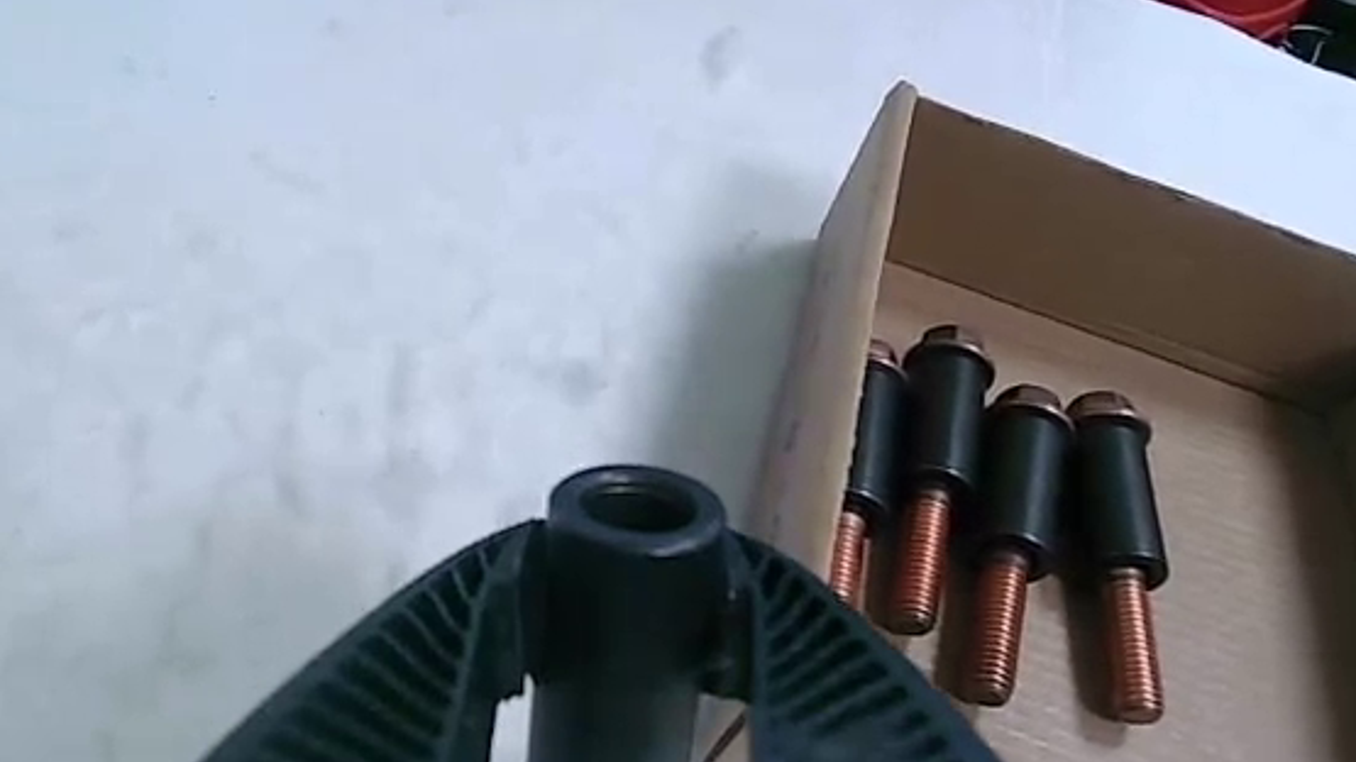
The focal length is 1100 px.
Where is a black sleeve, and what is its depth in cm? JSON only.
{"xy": [626, 658], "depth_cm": 12.2}
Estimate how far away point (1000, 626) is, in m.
0.216
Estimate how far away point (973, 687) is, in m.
0.212
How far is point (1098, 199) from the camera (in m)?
0.261
